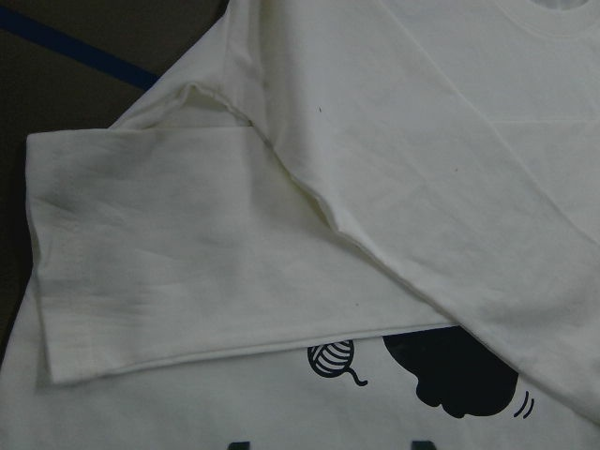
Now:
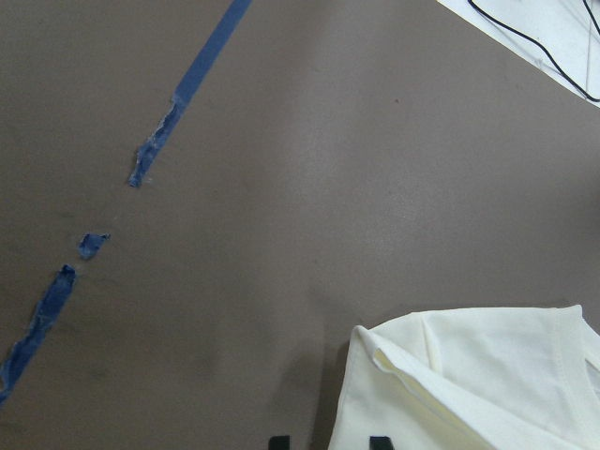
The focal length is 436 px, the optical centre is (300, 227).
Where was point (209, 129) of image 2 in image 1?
out of view
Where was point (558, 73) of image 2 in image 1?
out of view
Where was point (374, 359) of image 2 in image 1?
out of view
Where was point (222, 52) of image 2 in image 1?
out of view
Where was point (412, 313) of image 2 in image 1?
out of view
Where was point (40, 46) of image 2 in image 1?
out of view
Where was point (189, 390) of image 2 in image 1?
out of view
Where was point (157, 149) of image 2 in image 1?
out of view
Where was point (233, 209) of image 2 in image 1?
out of view
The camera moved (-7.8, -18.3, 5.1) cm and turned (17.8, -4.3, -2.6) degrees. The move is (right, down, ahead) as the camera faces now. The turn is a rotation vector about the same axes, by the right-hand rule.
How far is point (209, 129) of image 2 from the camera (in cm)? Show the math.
Match in image 1: out of view, so can't triangulate
Estimated depth ~ 24.3 cm
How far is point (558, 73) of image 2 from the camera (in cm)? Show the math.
Match in image 1: out of view, so can't triangulate
Estimated depth ~ 56.6 cm
